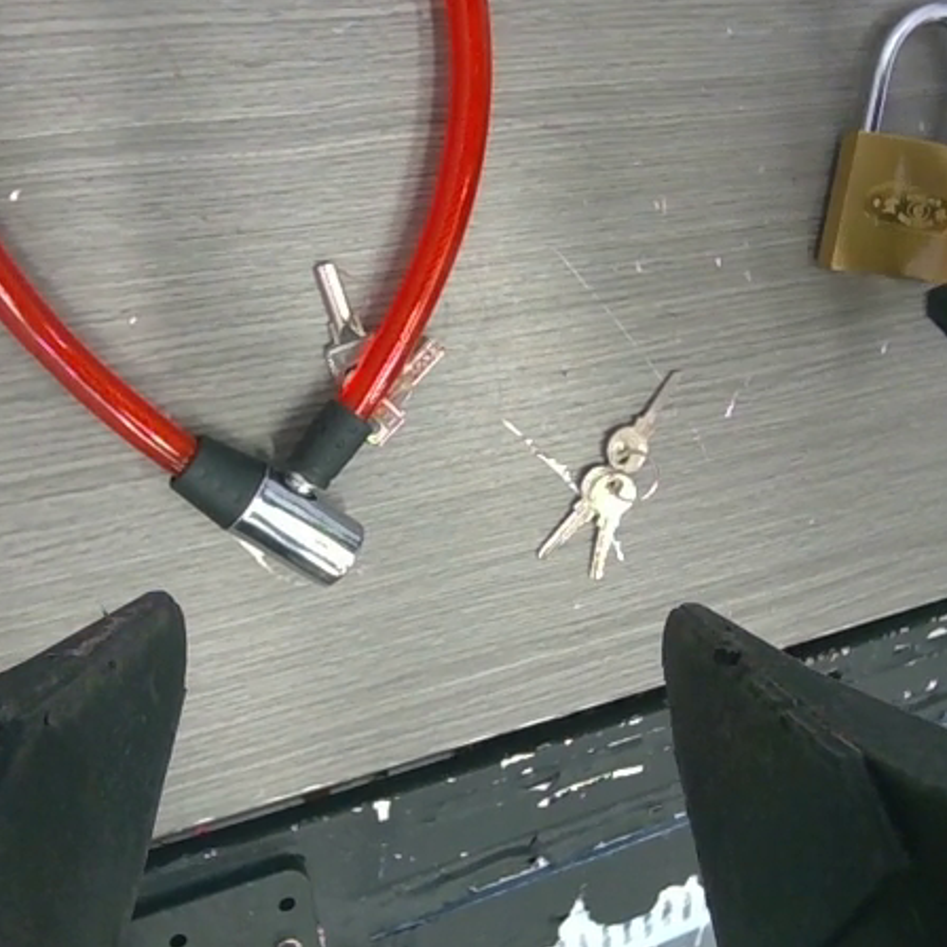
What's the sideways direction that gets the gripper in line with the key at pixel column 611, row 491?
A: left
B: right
B: right

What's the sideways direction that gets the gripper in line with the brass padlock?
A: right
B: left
A: right

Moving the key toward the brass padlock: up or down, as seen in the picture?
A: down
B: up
B: up

